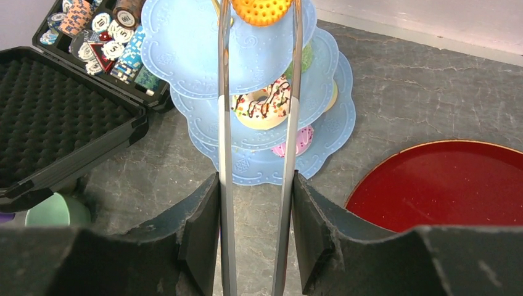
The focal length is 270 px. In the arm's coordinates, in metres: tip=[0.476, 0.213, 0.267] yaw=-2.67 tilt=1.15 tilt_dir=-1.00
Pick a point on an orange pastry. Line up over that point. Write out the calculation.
Orange pastry: at (260, 12)
Going straight down, the gripper lands at: (295, 202)
Gap right in the image ≈ 0.002 m
Gap up in the image ≈ 0.108 m
Image right, in the arm's axes = (cos(yaw), sin(yaw)) = (cos(-2.67), sin(-2.67)) = (-0.891, -0.454)
Image up, in the arm's axes = (-sin(yaw), cos(yaw)) = (0.454, -0.891)
Move = gap right · image right + gap up · image up = 0.002 · (-0.891, -0.454) + 0.108 · (0.454, -0.891) = (0.047, -0.097) m
Target = tip + move = (0.476, 0.213) + (0.047, -0.097) = (0.523, 0.116) m
Distance to move = √(0.047² + (-0.097)²) = 0.108 m
Already lined up (within 0.02 m)? 0.108 ≥ 0.02, so no
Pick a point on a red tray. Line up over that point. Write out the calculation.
Red tray: at (449, 182)
Going straight down, the gripper lands at: (295, 202)
Gap right in the image ≈ 0.202 m
Gap up in the image ≈ 0.024 m
Image right, in the arm's axes = (cos(yaw), sin(yaw)) = (cos(-2.67), sin(-2.67)) = (-0.891, -0.454)
Image up, in the arm's axes = (-sin(yaw), cos(yaw)) = (0.454, -0.891)
Move = gap right · image right + gap up · image up = 0.202 · (-0.891, -0.454) + 0.024 · (0.454, -0.891) = (-0.169, -0.113) m
Target = tip + move = (0.476, 0.213) + (-0.169, -0.113) = (0.307, 0.100) m
Distance to move = √((-0.169)² + (-0.113)²) = 0.203 m
Already lined up (within 0.02 m)? 0.203 ≥ 0.02, so no
